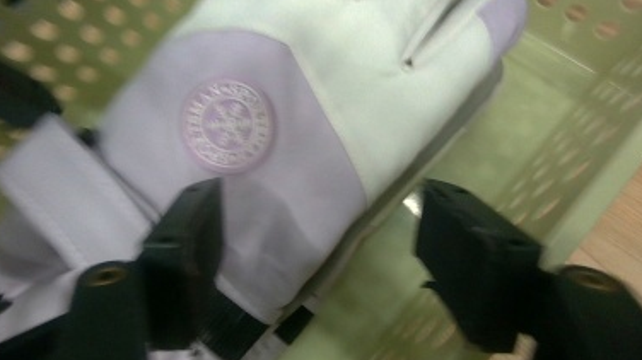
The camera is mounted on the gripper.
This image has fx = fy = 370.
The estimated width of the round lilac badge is 24 mm.
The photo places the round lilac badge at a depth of 101 mm.
